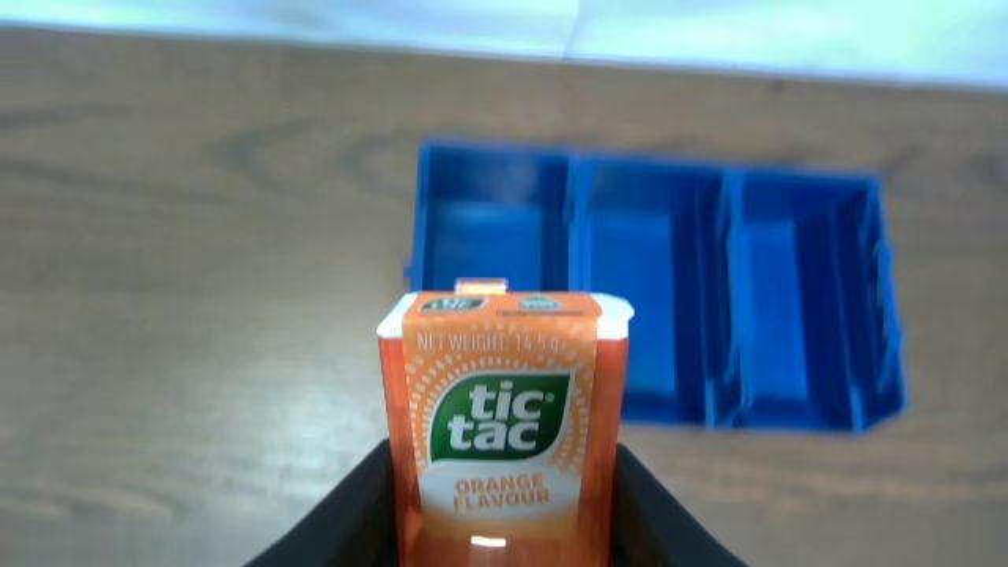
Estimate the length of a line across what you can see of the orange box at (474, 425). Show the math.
Physical size ~ 3.3 cm
Edge pixels: (389, 425), (618, 425)
Size in the image = 618 - 389 = 229 px
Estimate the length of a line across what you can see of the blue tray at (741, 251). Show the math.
Physical size ~ 29.3 cm
Edge pixels: (410, 267), (893, 312)
Size in the image = sqrt((893 - 410)**2 + (312 - 267)**2) = 485 px
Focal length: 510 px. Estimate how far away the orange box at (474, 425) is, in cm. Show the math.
Depth = focal length * physical size / size in the image = 510 * 3.3 / 229 = 7.3 cm
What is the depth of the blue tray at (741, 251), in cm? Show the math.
Depth = focal length * physical size / size in the image = 510 * 29.3 / 485 = 30.8 cm
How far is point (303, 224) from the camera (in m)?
0.375
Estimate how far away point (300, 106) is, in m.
0.393
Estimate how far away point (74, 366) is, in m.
0.342
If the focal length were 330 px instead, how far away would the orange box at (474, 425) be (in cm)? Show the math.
Depth = focal length * physical size / size in the image = 330 * 3.3 / 229 = 4.8 cm
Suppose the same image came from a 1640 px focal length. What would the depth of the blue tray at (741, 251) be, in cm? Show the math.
Depth = focal length * physical size / size in the image = 1640 * 29.3 / 485 = 99.1 cm
